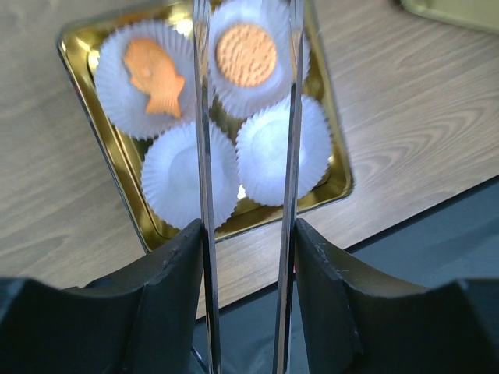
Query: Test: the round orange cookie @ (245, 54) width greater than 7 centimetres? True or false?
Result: false
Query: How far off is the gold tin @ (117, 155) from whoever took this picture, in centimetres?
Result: about 22.9 centimetres
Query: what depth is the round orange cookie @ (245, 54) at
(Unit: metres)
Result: about 0.242 metres
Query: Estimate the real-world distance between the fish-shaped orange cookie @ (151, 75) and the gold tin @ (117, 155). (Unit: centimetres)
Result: about 6.6 centimetres
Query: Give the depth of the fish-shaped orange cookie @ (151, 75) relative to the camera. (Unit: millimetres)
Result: about 230 millimetres
